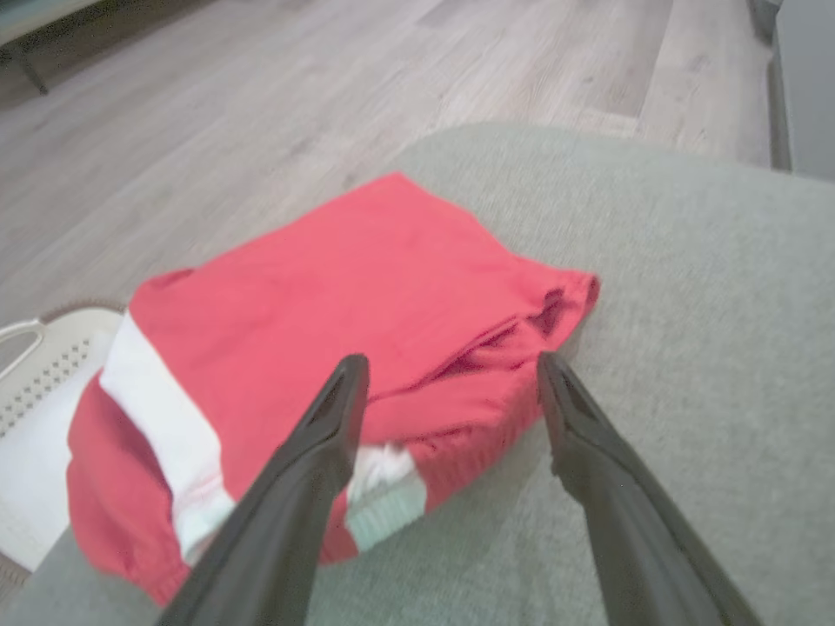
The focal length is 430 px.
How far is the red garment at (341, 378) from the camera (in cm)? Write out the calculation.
Real size ≈ 20.4 cm
Edge pixels: (67, 498), (584, 272)
Size in the image = √((584 − 67)² + (498 − 272)²) = 564 px
Depth = focal length × real size / size in the image = 430 × 20.4 / 564 = 15.6 cm
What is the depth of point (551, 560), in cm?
13.1
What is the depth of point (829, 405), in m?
0.154
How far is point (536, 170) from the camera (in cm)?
26.1
